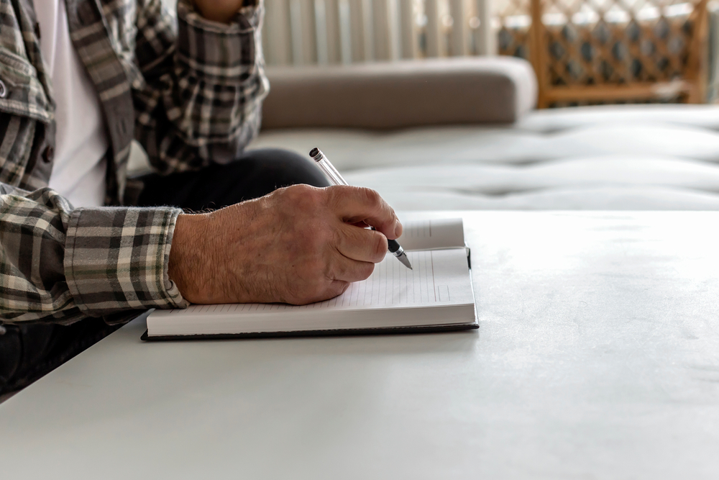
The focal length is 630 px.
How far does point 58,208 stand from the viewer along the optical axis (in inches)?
17.1

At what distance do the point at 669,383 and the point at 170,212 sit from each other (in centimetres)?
33

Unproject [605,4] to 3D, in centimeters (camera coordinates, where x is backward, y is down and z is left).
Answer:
(-261, -98, -103)

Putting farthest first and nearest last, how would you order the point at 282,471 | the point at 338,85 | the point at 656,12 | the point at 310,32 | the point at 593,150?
the point at 656,12, the point at 310,32, the point at 338,85, the point at 593,150, the point at 282,471

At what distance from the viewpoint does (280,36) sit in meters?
2.19

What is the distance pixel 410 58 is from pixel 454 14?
21cm

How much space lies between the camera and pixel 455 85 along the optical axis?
5.05ft

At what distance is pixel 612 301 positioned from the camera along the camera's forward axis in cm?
43

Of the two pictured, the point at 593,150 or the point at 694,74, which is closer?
the point at 593,150

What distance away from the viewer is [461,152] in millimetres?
1244

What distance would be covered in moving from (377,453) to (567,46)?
2.68m

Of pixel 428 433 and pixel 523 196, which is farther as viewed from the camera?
pixel 523 196

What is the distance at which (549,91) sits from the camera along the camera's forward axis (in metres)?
2.68

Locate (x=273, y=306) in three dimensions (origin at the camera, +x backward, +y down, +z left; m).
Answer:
(-0.42, 0.04, 0.06)

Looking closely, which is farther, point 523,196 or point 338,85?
point 338,85

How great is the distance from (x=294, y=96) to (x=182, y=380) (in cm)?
136

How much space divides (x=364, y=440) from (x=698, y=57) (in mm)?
2704

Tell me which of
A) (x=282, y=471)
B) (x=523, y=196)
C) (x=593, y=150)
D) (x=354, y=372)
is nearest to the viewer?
(x=282, y=471)

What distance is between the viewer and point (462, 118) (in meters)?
1.56

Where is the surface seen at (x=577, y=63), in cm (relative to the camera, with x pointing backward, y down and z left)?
(-266, -75, -93)

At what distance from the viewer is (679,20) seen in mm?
2521

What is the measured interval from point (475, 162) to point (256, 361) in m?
0.87

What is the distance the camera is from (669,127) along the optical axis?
4.21ft
